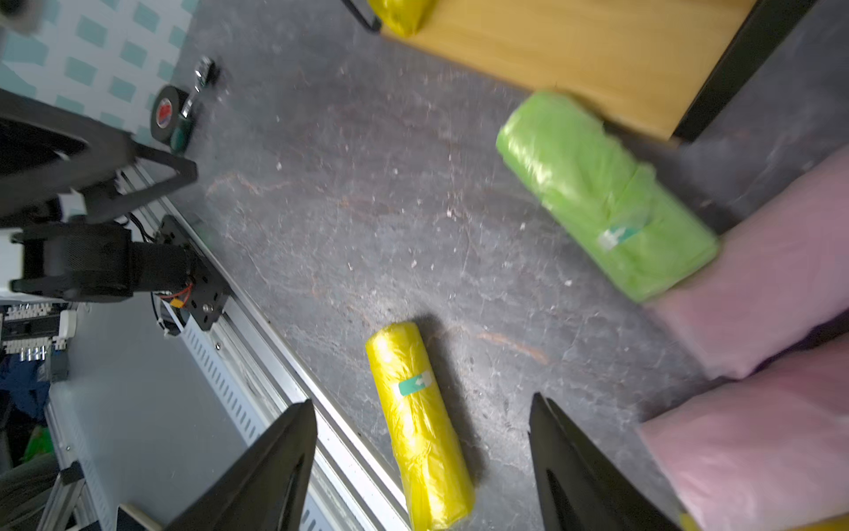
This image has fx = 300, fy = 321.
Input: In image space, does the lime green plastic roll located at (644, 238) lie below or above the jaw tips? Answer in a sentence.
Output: The lime green plastic roll located at (644, 238) appears above the jaw tips in the photo.
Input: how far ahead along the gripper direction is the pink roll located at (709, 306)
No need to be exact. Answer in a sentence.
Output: The along-axis distance from the fingertips to the pink roll located at (709, 306) works out to 0.07 m.
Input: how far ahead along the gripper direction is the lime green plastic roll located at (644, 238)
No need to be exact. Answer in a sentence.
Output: The along-axis distance from the fingertips to the lime green plastic roll located at (644, 238) works out to 0.10 m.
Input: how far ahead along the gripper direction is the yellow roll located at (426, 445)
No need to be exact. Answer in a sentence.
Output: The along-axis distance from the fingertips to the yellow roll located at (426, 445) works out to 0.08 m.
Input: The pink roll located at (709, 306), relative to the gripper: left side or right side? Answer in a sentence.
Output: To reach the pink roll located at (709, 306), the hand has to go right.
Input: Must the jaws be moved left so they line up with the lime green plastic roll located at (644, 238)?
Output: No.
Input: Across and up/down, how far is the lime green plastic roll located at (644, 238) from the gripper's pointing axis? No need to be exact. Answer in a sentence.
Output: The in-plane displacement from the gripper axis to the lime green plastic roll located at (644, 238) amounts to 0.13 m right and 0.02 m up.
